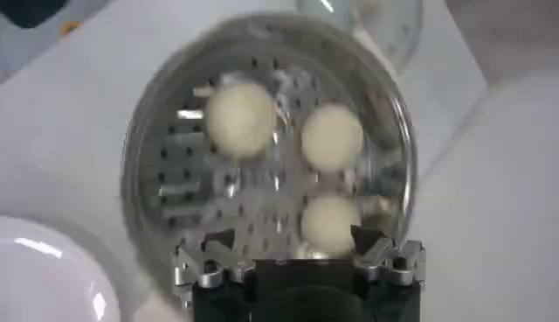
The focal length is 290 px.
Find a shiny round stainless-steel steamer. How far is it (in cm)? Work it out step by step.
Location: (195, 192)
Edges: (124, 166), (407, 115)
Apparent span = sqrt((407 - 124)^2 + (166 - 115)^2) = 288 px
True span: about 28.7 cm
Distance = focal length * true span / apparent span = 290 * 28.7 / 288 = 28.9 cm
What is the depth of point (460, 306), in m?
0.535
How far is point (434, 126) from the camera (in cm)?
63.1
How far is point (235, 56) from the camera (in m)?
0.309
